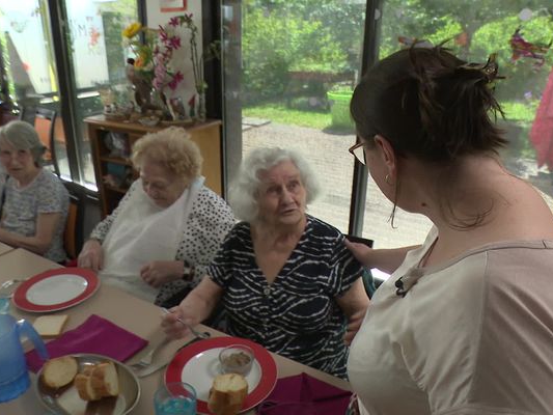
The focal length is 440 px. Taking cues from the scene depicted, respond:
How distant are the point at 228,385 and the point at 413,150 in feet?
2.09

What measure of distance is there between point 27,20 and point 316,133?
3097mm

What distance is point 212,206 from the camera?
6.00 feet

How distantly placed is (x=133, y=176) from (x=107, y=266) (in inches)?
54.8

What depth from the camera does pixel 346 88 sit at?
99.5 inches

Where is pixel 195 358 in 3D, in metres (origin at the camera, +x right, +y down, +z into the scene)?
(-0.21, 0.39, 1.13)

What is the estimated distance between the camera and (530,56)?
198 centimetres

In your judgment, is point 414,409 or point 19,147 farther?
point 19,147

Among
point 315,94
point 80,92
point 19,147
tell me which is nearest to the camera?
point 19,147

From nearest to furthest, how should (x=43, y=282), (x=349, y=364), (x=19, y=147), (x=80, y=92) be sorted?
(x=349, y=364) < (x=43, y=282) < (x=19, y=147) < (x=80, y=92)

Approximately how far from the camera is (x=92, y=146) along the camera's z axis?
3.17 m

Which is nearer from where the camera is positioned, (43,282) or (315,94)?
(43,282)

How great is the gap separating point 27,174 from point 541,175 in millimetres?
2497

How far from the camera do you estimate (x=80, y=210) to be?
6.96 feet

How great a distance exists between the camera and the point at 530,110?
6.79ft

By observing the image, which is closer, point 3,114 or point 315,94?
point 315,94

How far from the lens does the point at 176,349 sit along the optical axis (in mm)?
1178

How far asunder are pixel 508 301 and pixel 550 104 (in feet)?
5.92

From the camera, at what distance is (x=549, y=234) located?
2.09 ft

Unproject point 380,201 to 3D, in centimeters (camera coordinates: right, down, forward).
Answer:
(63, -3, 268)

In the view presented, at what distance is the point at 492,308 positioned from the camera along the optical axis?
0.57 metres

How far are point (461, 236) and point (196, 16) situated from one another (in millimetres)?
2572

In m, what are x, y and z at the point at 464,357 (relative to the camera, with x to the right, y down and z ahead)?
(0.25, 0.20, 0.59)
